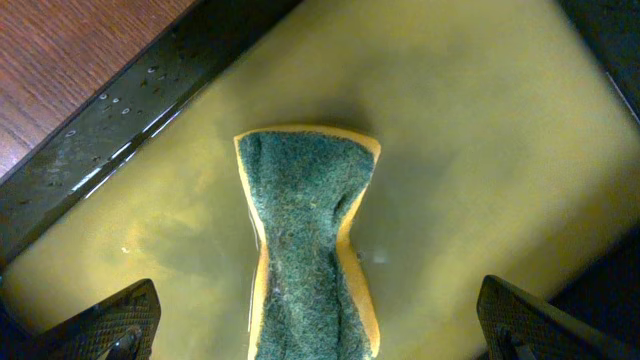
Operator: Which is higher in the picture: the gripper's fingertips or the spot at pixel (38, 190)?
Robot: the spot at pixel (38, 190)
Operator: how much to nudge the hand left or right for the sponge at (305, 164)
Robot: left 0.004 meters
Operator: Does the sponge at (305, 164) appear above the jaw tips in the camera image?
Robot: yes
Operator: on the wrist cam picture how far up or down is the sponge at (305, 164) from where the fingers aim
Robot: up 0.028 meters
